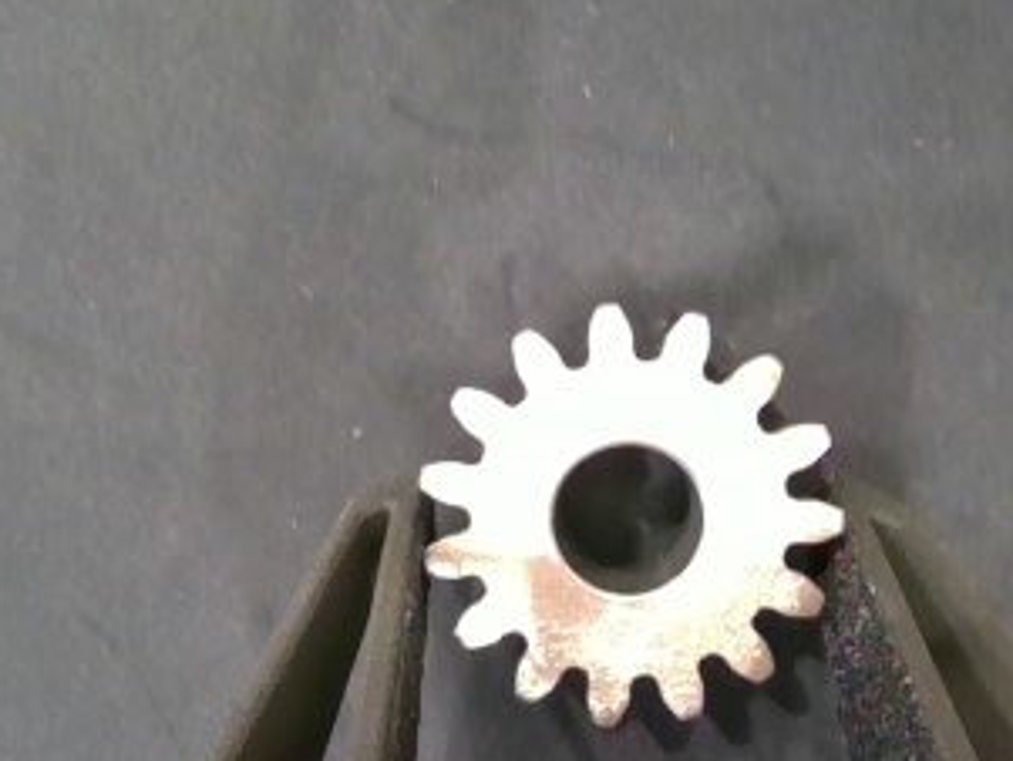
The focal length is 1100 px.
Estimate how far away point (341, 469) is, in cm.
13.4
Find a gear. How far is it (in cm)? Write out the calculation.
Position in the image: (631, 405)
Edges: (616, 306), (646, 675)
Apparent span = √((646 - 616)² + (675 - 306)²) = 370 px
Physical span ≈ 3.8 cm
Distance = focal length · physical span / apparent span = 1100 · 3.8 / 370 = 11.3 cm
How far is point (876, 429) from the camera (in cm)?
13.0
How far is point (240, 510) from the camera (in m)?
0.14
